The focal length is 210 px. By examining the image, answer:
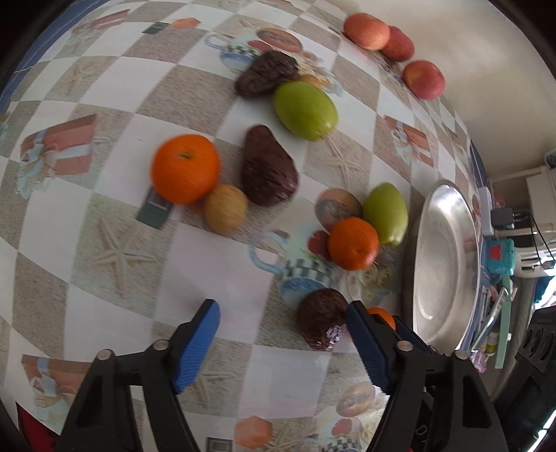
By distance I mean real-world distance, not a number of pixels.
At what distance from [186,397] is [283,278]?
0.360 ft

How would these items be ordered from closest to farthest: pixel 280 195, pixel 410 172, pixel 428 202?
pixel 280 195 → pixel 428 202 → pixel 410 172

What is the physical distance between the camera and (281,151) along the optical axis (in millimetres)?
117

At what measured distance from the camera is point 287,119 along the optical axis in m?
0.130

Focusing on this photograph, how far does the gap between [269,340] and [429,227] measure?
8.82 inches

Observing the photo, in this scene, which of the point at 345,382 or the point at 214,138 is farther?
the point at 345,382

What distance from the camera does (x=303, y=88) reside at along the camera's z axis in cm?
11.8

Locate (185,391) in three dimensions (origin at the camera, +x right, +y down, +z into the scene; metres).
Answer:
(-0.064, 0.098, 0.107)

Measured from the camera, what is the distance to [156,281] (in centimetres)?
10.9

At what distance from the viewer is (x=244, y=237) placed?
0.431ft

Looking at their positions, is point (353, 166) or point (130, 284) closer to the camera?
point (130, 284)

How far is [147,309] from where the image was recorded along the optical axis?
106mm

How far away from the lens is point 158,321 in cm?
10.8

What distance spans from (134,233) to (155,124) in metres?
0.075

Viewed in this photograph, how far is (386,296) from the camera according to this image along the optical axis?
18.0 centimetres

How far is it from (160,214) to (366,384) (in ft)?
0.738

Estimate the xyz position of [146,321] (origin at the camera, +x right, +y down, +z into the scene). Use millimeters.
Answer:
(-82, 47, 105)

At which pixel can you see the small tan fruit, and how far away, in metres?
(226, 208), 0.108 metres

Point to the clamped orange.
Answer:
[382, 315]
